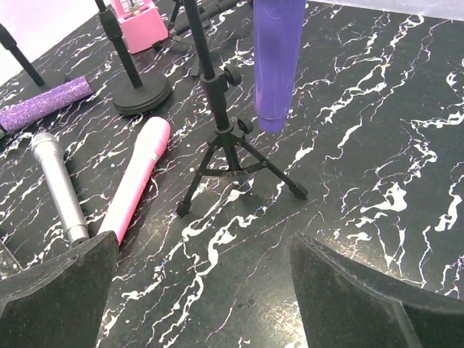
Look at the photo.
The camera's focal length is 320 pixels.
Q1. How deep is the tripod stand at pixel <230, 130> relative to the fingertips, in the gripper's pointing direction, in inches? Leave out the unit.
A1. 7.9

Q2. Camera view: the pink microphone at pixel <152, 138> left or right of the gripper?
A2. left

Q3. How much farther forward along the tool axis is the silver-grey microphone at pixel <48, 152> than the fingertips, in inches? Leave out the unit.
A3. 11.8

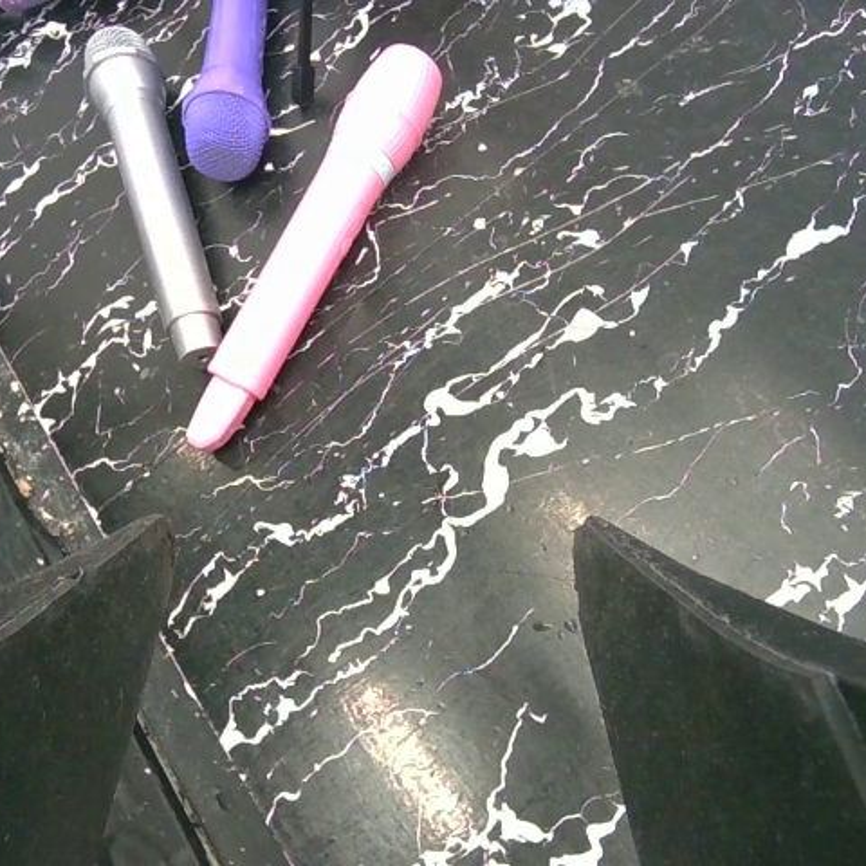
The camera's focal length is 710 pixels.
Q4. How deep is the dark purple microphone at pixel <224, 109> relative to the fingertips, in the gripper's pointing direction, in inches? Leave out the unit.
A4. 11.9

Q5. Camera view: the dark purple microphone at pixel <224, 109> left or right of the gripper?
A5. left

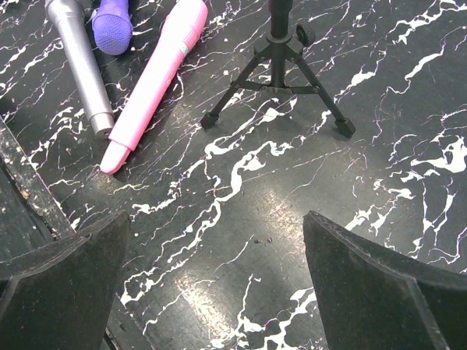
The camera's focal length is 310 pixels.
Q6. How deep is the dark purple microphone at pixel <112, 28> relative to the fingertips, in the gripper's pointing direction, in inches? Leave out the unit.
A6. 11.7

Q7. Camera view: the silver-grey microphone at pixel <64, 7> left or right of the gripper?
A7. left

